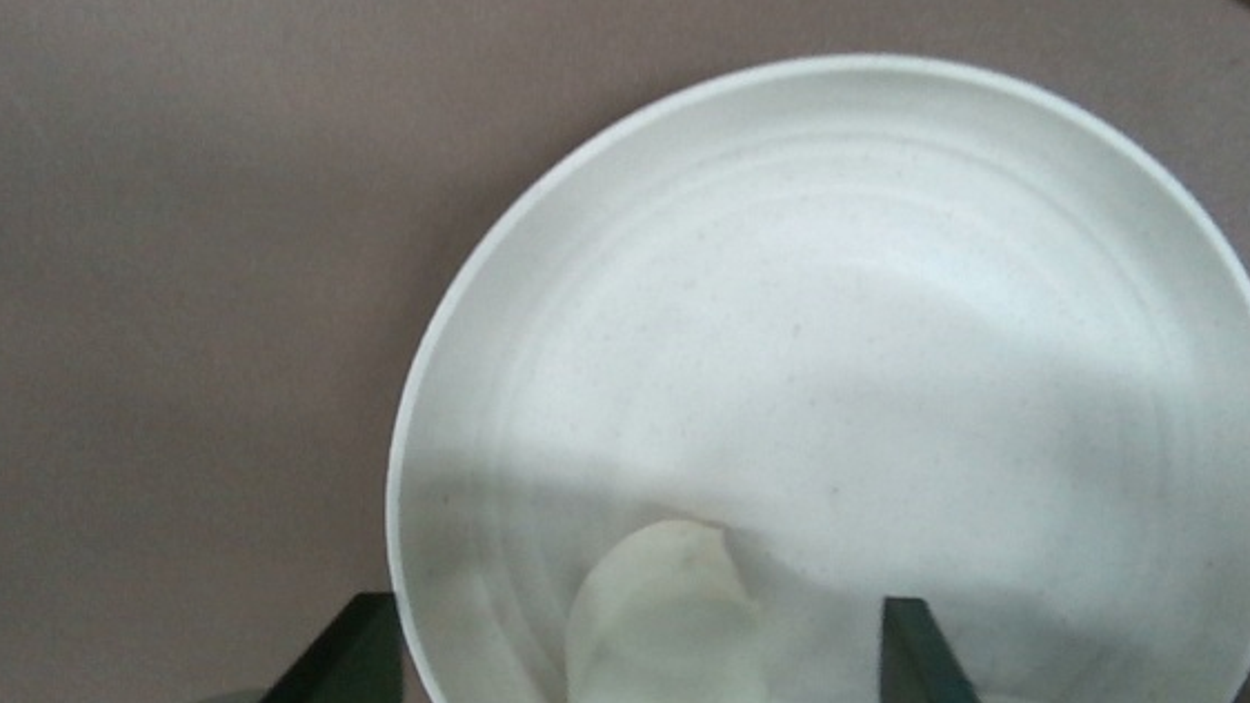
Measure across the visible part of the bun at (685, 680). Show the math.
Physical span: about 4.3 cm
Endpoints: (568, 690), (765, 674)
Span in pixels = sqrt((765 - 568)^2 + (690 - 674)^2) = 198 px
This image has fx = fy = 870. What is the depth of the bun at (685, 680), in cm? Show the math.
Depth = focal length * physical span / span in pixels = 870 * 4.3 / 198 = 18.9 cm
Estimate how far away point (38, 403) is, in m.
0.20
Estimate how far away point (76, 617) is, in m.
0.21
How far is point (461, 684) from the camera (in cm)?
19.0
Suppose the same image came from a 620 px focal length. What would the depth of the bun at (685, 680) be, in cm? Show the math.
Depth = focal length * physical span / span in pixels = 620 * 4.3 / 198 = 13.5 cm
